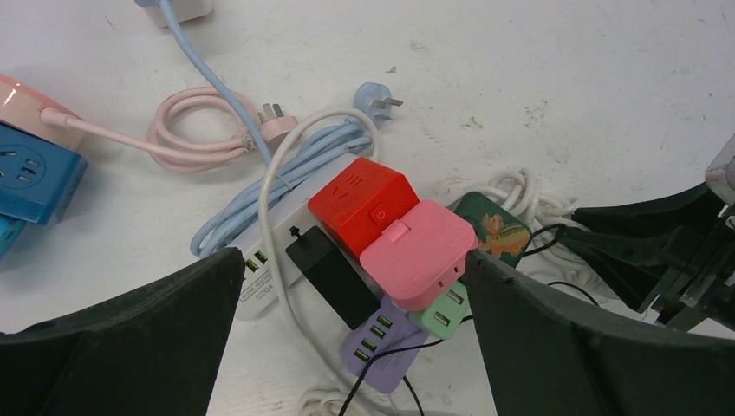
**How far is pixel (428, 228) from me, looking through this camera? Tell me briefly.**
Its depth is about 23.7cm.

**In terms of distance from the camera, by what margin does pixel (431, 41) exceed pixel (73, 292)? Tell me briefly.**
7.1cm more distance.

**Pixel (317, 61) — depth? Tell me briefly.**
Its depth is about 36.7cm.

